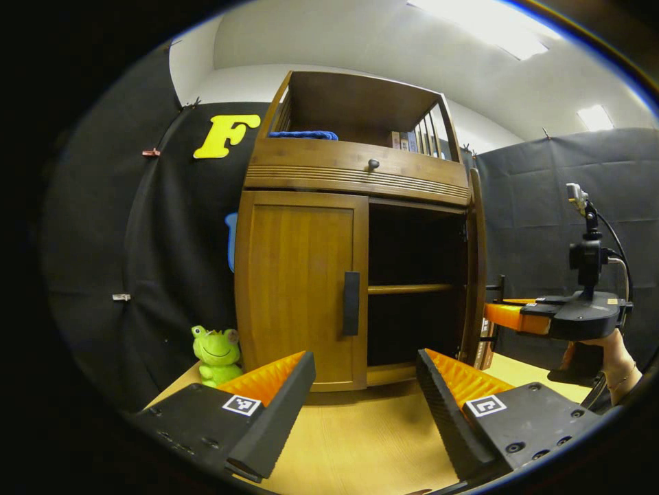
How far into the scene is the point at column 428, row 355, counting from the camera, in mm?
126 millimetres

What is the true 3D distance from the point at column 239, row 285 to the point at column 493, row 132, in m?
2.462 metres

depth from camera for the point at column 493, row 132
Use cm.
142.6 centimetres

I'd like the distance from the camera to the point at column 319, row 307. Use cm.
44.6 centimetres

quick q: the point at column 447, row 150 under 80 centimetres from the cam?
no

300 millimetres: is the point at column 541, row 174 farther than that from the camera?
yes

